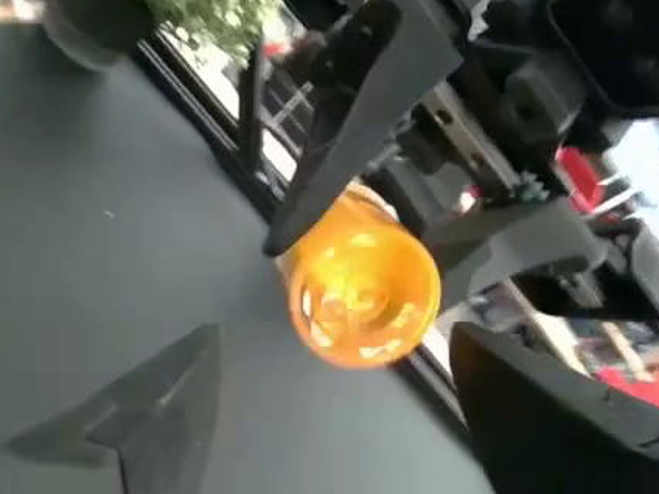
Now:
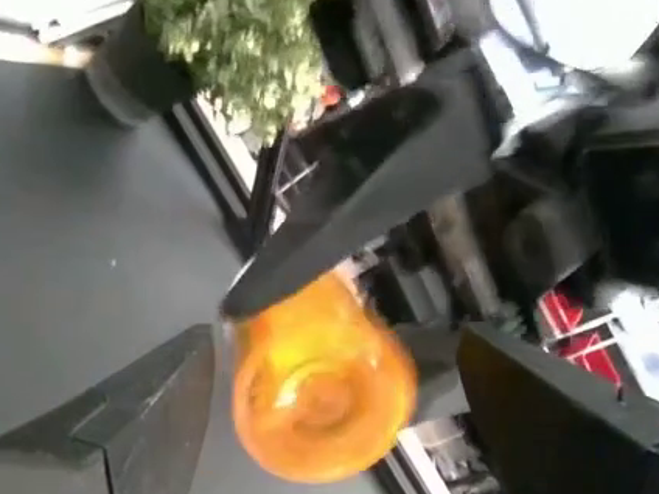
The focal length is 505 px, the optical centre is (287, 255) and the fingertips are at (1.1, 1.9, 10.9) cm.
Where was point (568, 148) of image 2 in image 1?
[534, 7]
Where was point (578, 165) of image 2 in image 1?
[548, 19]
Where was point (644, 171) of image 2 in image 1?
[608, 1]
